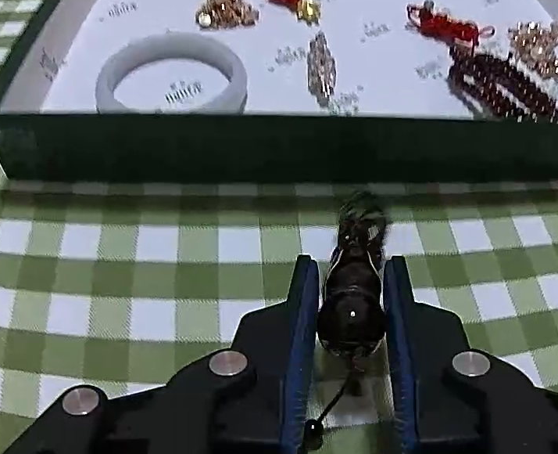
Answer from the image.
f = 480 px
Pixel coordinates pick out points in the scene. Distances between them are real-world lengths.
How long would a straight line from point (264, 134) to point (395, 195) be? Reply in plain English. It comes to 0.059 m.
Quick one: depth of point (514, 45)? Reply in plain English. Its depth is about 0.256 m.
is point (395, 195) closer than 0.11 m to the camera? nope
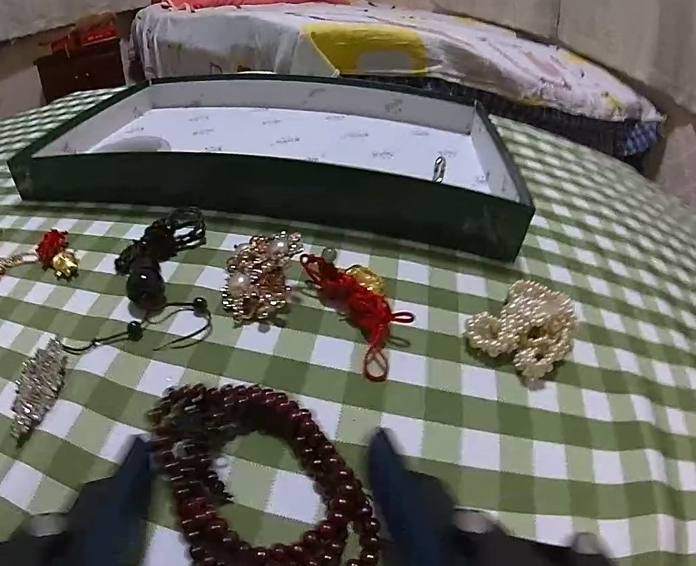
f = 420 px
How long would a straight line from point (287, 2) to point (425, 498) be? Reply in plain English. It comes to 2.323 m.
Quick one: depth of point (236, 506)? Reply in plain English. Its depth is about 0.104 m.
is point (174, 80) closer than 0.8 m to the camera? yep
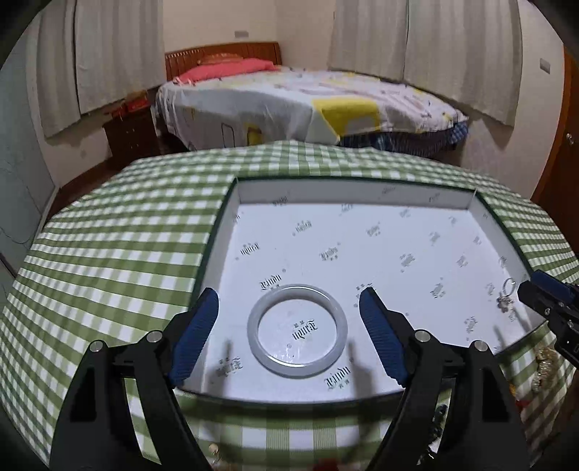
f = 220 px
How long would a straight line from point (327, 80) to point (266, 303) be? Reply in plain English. It comes to 1.077 m.
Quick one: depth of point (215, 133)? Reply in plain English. Its depth is about 0.791 m.
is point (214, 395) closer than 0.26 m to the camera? yep
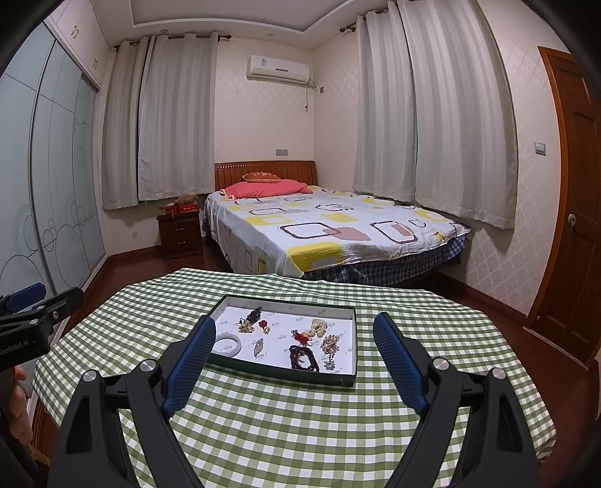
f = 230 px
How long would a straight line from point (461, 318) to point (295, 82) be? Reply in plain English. It comes to 3.268 m.
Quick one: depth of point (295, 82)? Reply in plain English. Its depth is about 2.481 m.
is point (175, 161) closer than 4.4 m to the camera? yep
